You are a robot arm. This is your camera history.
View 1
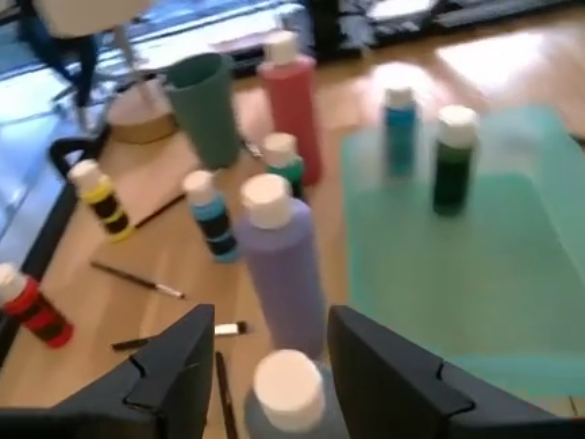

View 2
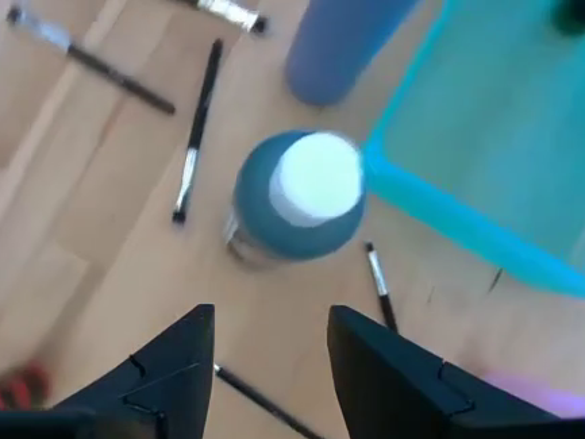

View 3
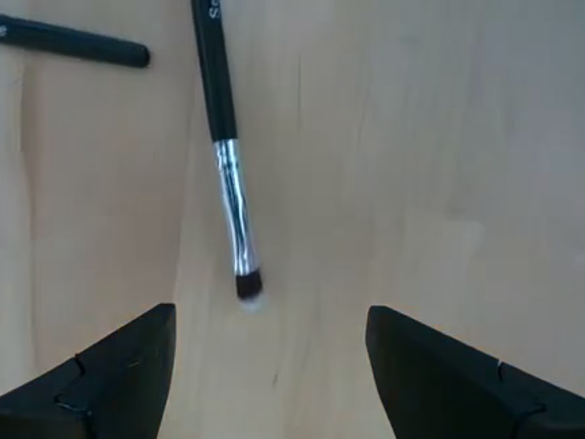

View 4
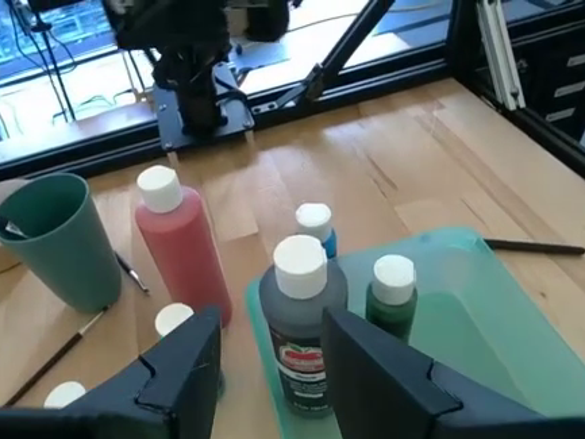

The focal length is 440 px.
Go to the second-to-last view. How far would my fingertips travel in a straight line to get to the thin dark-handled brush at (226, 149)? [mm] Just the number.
53

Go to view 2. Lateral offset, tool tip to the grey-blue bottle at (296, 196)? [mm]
right by 10

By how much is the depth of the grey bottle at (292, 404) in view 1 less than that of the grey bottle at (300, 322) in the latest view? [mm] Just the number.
65

